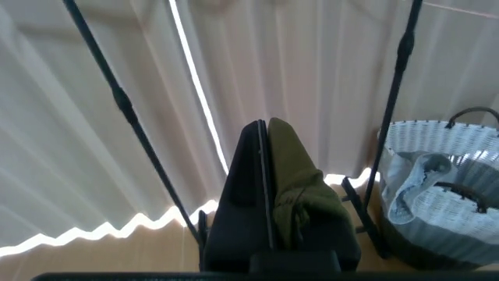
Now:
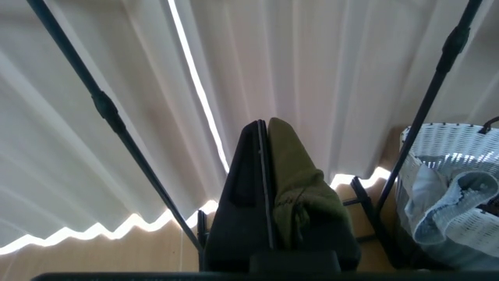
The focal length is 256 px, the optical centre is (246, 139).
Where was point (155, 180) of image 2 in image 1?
[161, 169]
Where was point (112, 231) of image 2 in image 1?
[119, 229]
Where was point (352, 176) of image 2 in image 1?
[342, 175]
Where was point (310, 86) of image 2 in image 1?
[296, 89]
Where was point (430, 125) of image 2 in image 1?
[404, 122]
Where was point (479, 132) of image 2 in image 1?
[445, 127]
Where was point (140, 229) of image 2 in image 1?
[145, 228]
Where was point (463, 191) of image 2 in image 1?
[426, 172]
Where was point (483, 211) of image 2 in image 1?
[444, 190]
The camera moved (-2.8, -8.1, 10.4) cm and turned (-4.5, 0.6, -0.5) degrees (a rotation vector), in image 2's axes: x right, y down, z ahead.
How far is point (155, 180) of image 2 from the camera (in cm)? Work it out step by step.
Same point in image 1: (161, 169)
Lens distortion: small
Without the rotation = (161, 169) rotated by (4.5, -0.6, 0.5) degrees = (158, 148)
Shift in y = 148 - 180 = -32 px
Pixels from centre = 148 - 139 = 9 px
Depth = (focal length * move down - pixels from centre * move ahead) / shift = (256 * (-8.1) - 9 * 10.4) / (-32) = (-2073.6 - 93.6) / (-32) = -2167.2 / (-32) = 67.7 cm
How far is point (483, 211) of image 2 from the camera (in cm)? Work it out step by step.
Same point in image 1: (444, 190)
Lens distortion: small
Without the rotation = (444, 190) rotated by (4.5, -0.6, 0.5) degrees = (437, 171)
Shift in x = 437 - 483 = -46 px
Pixels from centre = 437 - 246 = 191 px
Depth = (focal length * move right - pixels from centre * move ahead) / shift = (256 * (-2.8) - 191 * 10.4) / (-46) = (-716.8 - 1986.4) / (-46) = -2703.2 / (-46) = 58.8 cm
